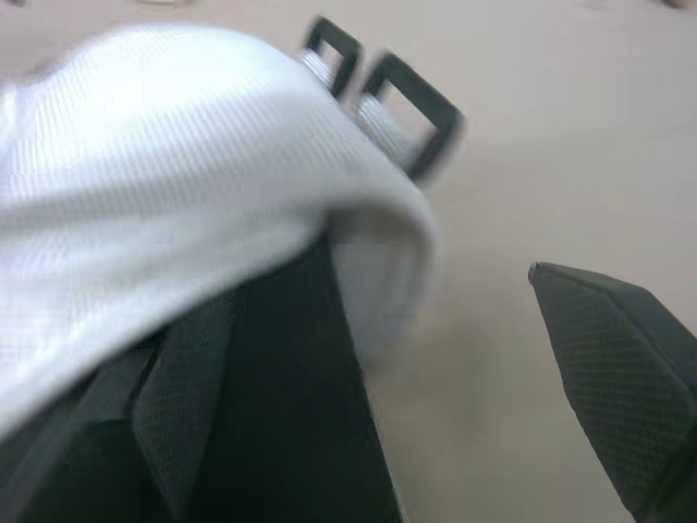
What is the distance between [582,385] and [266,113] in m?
0.07

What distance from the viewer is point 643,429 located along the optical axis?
0.206 ft

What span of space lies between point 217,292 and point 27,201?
1.34 inches

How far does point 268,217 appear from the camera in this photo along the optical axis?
75 mm

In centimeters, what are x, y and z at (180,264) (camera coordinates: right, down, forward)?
(-2.8, 0.1, 7.1)

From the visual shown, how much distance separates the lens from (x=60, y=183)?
0.231 feet

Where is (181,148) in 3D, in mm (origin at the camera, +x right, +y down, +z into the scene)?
(-28, -18, 71)

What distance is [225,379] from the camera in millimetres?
75

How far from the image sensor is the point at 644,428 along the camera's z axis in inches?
2.46

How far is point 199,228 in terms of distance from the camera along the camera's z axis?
2.83 inches

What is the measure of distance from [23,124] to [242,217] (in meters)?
0.04

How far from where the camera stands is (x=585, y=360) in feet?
0.26

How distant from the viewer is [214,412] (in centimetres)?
7.3

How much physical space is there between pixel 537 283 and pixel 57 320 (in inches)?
3.67

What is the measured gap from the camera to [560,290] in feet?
0.29

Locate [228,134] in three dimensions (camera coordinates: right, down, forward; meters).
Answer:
(-0.020, -0.021, 0.072)
